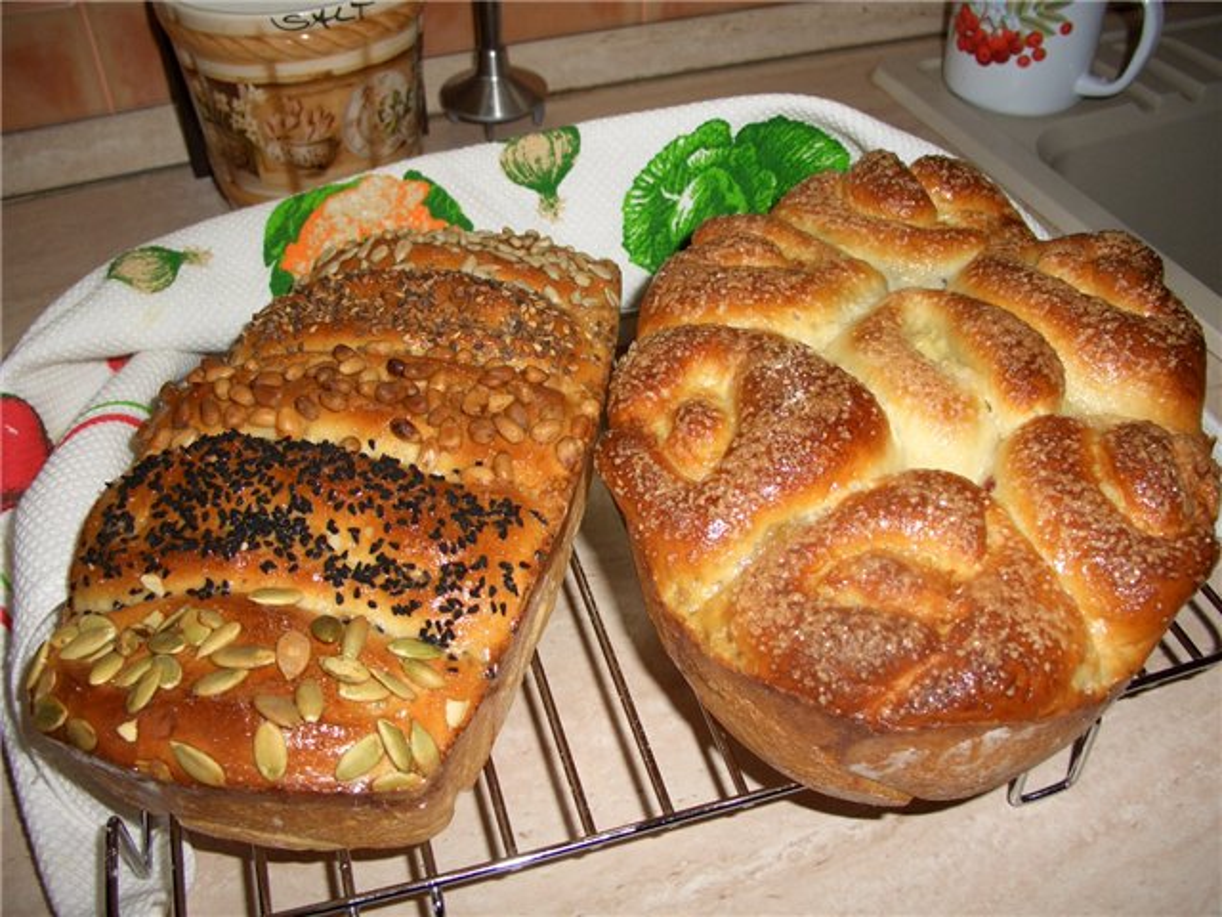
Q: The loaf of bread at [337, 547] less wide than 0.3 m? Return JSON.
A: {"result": true}
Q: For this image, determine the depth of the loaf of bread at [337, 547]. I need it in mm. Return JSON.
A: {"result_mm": 566}
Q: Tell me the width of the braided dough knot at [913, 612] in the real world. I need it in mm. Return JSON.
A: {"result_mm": 113}
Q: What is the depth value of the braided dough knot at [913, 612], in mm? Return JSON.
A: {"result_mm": 518}
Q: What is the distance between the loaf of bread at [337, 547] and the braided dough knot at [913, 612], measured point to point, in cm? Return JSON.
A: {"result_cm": 20.0}
